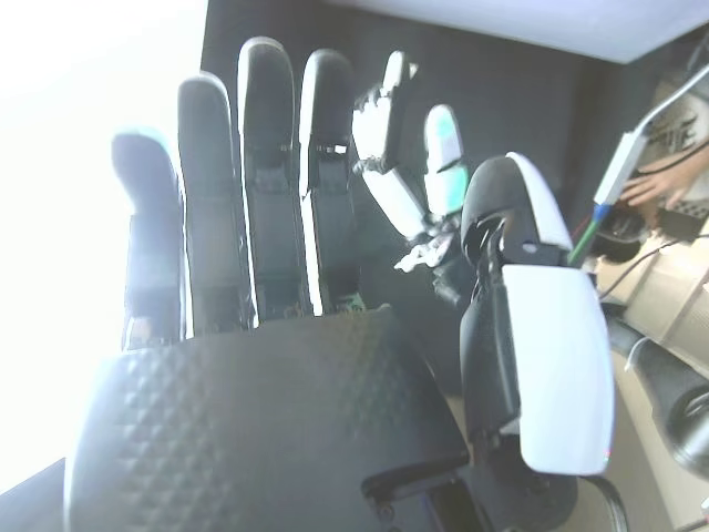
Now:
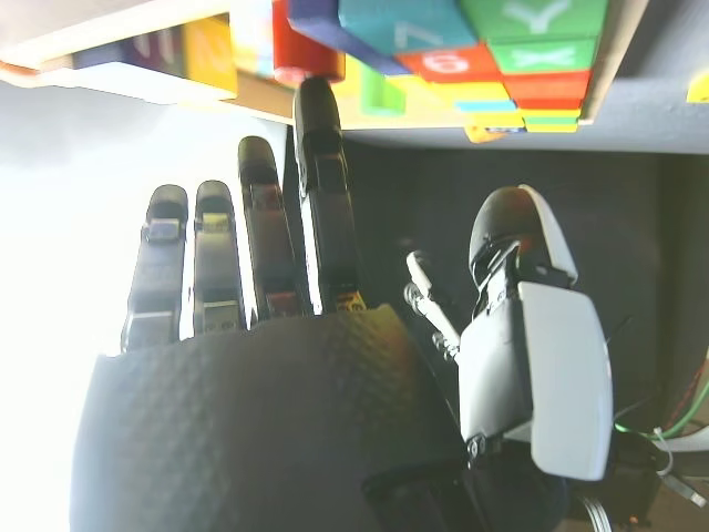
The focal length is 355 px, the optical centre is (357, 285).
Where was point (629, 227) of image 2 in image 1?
[581, 120]
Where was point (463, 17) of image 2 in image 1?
out of view
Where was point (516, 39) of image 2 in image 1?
out of view
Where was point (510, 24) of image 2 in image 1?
out of view
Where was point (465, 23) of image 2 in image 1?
out of view
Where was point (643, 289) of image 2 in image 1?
[584, 183]
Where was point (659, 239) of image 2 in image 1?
[605, 136]
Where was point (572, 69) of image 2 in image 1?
out of view
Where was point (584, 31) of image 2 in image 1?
out of view
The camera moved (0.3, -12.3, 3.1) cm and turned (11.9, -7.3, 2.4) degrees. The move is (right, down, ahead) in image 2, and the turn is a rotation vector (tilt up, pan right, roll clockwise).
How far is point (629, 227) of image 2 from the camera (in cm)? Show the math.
Match in image 1: (581, 120)
Lens distortion: too large to triangulate
Depth by eye ≈ 82.6 cm
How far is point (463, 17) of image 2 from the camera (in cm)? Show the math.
Match in image 1: out of view, so can't triangulate
Depth by eye ≈ 8.3 cm
